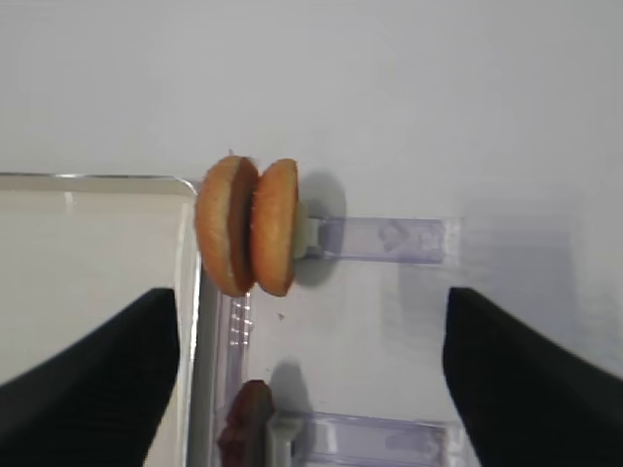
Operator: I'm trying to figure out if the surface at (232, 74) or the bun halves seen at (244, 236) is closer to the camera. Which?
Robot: the bun halves seen at (244, 236)
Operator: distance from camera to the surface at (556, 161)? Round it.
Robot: about 36 cm
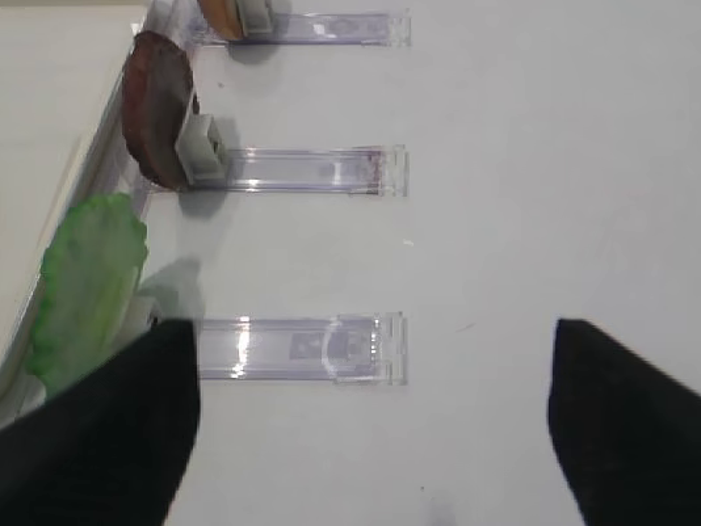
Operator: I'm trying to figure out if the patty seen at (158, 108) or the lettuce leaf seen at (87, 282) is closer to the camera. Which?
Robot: the lettuce leaf
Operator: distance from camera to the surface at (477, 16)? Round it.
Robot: about 50 cm
